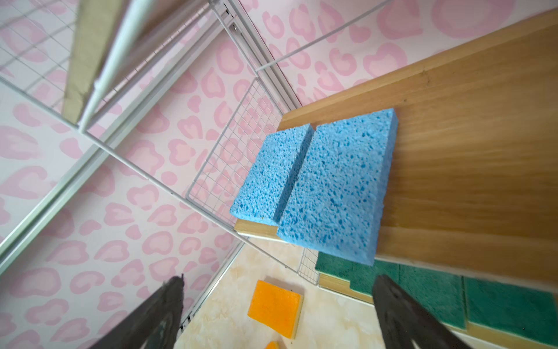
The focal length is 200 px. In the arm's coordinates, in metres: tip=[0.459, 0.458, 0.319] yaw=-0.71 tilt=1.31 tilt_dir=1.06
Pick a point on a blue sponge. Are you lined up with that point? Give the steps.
Blue sponge: at (260, 201)
Spot straight below the gripper: (325, 311)
Error right in the picture ≈ -0.050 m
Error up in the picture ≈ 0.098 m
Picture right, in the arm's axes = (cos(yaw), sin(yaw)) = (cos(-0.71), sin(-0.71)) = (0.758, -0.652)
Picture up, in the arm's axes = (-sin(yaw), cos(yaw)) = (0.652, 0.758)
Move = error right * picture right + error up * picture up = -0.050 * (0.758, -0.652) + 0.098 * (0.652, 0.758) = (0.026, 0.107) m
New position = tip + move = (0.459, 0.458) + (0.026, 0.107) = (0.485, 0.565) m
Length of the move = sqrt(0.026^2 + 0.107^2) = 0.110 m
Lined up (within 0.02 m)? 0.110 >= 0.02, so no
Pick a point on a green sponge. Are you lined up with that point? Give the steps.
Green sponge: at (504, 302)
Spot straight below the gripper: (325, 311)
Error right in the picture ≈ 0.128 m
Error up in the picture ≈ 0.029 m
Picture right, in the arm's axes = (cos(yaw), sin(yaw)) = (cos(-0.71), sin(-0.71)) = (0.758, -0.652)
Picture up, in the arm's axes = (-sin(yaw), cos(yaw)) = (0.652, 0.758)
Move = error right * picture right + error up * picture up = 0.128 * (0.758, -0.652) + 0.029 * (0.652, 0.758) = (0.116, -0.061) m
New position = tip + move = (0.459, 0.458) + (0.116, -0.061) = (0.575, 0.397) m
Length of the move = sqrt(0.116^2 + (-0.061)^2) = 0.131 m
Lined up (within 0.02 m)? 0.131 >= 0.02, so no
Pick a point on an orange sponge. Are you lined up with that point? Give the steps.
Orange sponge: at (276, 306)
Spot straight below the gripper: (325, 311)
Error right in the picture ≈ -0.204 m
Error up in the picture ≈ 0.071 m
Picture right, in the arm's axes = (cos(yaw), sin(yaw)) = (cos(-0.71), sin(-0.71)) = (0.758, -0.652)
Picture up, in the arm's axes = (-sin(yaw), cos(yaw)) = (0.652, 0.758)
Move = error right * picture right + error up * picture up = -0.204 * (0.758, -0.652) + 0.071 * (0.652, 0.758) = (-0.108, 0.187) m
New position = tip + move = (0.459, 0.458) + (-0.108, 0.187) = (0.351, 0.645) m
Length of the move = sqrt((-0.108)^2 + 0.187^2) = 0.216 m
Lined up (within 0.02 m)? 0.216 >= 0.02, so no
